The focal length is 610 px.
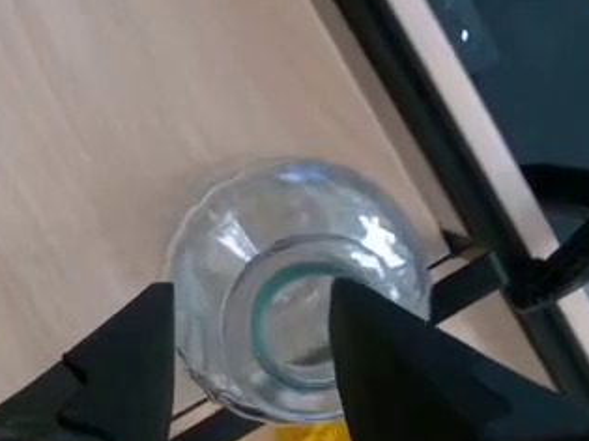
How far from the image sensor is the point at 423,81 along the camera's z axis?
34.8 centimetres

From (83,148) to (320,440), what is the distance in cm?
20.9

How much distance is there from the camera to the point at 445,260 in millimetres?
197

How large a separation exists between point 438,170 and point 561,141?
0.987 metres

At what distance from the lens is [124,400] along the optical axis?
0.064m

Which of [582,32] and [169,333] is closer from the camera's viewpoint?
[169,333]

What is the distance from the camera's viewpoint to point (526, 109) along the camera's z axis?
4.028 feet

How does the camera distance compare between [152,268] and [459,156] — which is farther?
[459,156]

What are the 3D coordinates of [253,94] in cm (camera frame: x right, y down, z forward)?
(-1.4, -4.2, 20.2)

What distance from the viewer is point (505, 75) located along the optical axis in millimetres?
1211

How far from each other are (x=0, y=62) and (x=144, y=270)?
8.4 cm

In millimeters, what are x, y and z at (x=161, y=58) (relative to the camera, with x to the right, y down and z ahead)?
(-44, -53, 195)

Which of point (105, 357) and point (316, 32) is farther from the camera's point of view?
point (316, 32)

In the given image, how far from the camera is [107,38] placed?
7.50 inches

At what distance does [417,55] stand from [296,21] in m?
0.162

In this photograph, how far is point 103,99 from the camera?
0.193 m

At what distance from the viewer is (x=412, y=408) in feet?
0.254
